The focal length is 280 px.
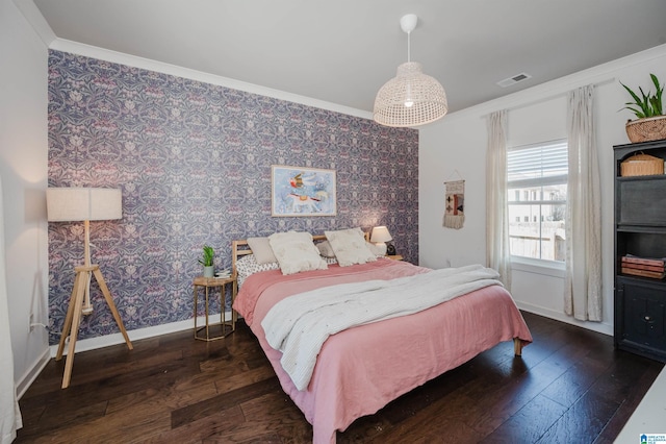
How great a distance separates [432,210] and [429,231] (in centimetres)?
38

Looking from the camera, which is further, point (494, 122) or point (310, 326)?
point (494, 122)

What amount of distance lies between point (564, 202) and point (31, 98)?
17.5 ft

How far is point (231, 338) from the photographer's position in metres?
2.95

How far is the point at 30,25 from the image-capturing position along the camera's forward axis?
2.23m

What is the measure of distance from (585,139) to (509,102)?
3.50 ft

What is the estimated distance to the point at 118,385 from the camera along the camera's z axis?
215cm

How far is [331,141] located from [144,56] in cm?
231

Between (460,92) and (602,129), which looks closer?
(602,129)

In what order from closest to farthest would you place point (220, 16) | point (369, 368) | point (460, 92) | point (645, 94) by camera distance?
point (369, 368) → point (220, 16) → point (645, 94) → point (460, 92)

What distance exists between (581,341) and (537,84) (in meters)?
2.92

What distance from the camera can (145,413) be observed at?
186cm

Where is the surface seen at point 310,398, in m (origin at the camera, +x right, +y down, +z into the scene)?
(-0.13, 1.00, 1.61)

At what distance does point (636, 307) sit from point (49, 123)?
5540mm

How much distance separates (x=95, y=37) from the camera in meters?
2.51

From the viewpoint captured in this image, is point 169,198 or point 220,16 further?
point 169,198

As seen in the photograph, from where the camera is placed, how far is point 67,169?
2.59m

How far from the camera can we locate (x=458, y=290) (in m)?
2.17

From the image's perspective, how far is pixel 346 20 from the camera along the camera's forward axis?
2275mm

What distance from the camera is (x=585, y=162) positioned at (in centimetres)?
308

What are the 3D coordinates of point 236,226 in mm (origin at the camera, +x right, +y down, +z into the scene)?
(-1157, 56, 3416)

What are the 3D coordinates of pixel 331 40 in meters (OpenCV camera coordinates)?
(-0.01, -1.62, 2.54)

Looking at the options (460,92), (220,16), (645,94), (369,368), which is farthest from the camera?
(460,92)
